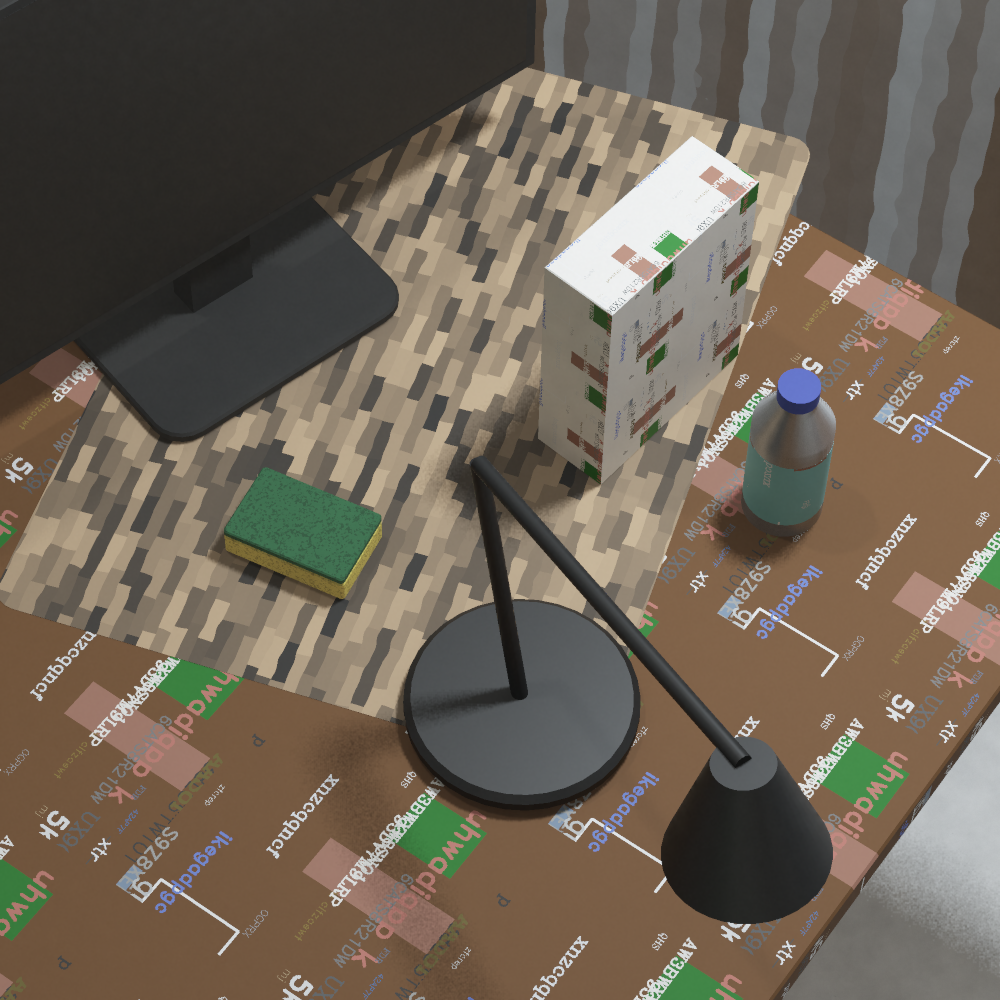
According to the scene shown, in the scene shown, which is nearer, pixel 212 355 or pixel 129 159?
pixel 129 159

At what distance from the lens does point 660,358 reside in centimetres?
232.2

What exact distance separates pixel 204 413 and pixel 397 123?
26.1cm

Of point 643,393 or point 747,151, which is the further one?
point 747,151

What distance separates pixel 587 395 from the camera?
2.302 meters

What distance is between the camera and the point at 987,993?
2956 millimetres

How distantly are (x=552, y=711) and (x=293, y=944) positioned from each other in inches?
9.56

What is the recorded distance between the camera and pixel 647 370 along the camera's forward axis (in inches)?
91.16

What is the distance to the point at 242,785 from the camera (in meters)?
2.236

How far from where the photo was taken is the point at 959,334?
245.7 cm

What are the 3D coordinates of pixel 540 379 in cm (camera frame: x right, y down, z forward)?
(2.9, -8.6, 233.6)

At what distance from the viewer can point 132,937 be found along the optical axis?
7.126ft

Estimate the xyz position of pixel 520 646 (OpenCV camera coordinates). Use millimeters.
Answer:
(14, 102, 2279)

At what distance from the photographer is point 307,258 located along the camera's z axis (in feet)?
8.123

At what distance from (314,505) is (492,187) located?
1.117ft

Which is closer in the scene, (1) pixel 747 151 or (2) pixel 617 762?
(2) pixel 617 762

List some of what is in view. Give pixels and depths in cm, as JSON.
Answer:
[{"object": "bottle", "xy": [788, 456], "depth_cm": 227.0}, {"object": "sponge", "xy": [303, 532], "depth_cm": 231.9}]

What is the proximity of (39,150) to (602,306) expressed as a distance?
39.1 cm
